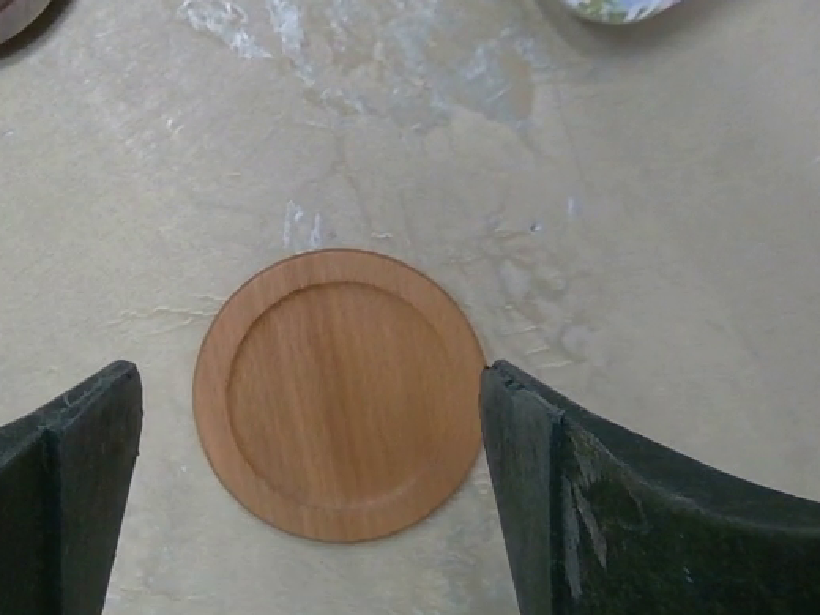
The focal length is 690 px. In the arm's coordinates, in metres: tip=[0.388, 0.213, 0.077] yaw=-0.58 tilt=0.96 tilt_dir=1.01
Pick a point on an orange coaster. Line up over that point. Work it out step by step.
Orange coaster: at (339, 360)
Going straight down, the gripper lands at: (319, 366)
Error right in the image ≈ 0.006 m
Error up in the image ≈ 0.002 m
Image right, in the arm's axes = (cos(yaw), sin(yaw)) = (cos(-0.58), sin(-0.58)) = (0.836, -0.548)
Image up, in the arm's axes = (-sin(yaw), cos(yaw)) = (0.548, 0.836)
Move = error right · image right + error up · image up = 0.006 · (0.836, -0.548) + 0.002 · (0.548, 0.836) = (0.006, -0.002) m
New position = tip + move = (0.388, 0.213) + (0.006, -0.002) = (0.394, 0.211) m
Length of the move = √(0.006² + (-0.002)²) = 0.006 m
Already lined up (within 0.02 m)? 0.006 < 0.02, so yes
